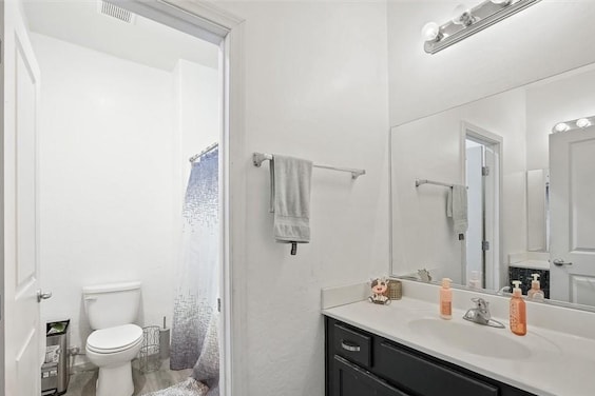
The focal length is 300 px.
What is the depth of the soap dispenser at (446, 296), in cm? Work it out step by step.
Edge pixels: (446, 278), (445, 319)
Physical size: about 19.5 cm
Apparent size = sqrt((446 - 445)^2 + (319 - 278)^2) = 41 px
Depth = focal length * physical size / apparent size = 300 * 19.5 / 41 = 142.7 cm
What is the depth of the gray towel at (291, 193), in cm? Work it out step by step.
Edge pixels: (291, 156), (291, 242)
Physical size: about 37.8 cm
Apparent size = 242 - 156 = 86 px
Depth = focal length * physical size / apparent size = 300 * 37.8 / 86 = 131.9 cm
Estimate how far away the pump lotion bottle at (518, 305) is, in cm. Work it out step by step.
Edge pixels: (518, 280), (518, 335)
Physical size: about 21.8 cm
Apparent size = 335 - 280 = 55 px
Depth = focal length * physical size / apparent size = 300 * 21.8 / 55 = 118.9 cm
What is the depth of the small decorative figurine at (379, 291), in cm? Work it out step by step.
Edge pixels: (379, 277), (379, 304)
Physical size: about 14.6 cm
Apparent size = 304 - 277 = 27 px
Depth = focal length * physical size / apparent size = 300 * 14.6 / 27 = 162.2 cm
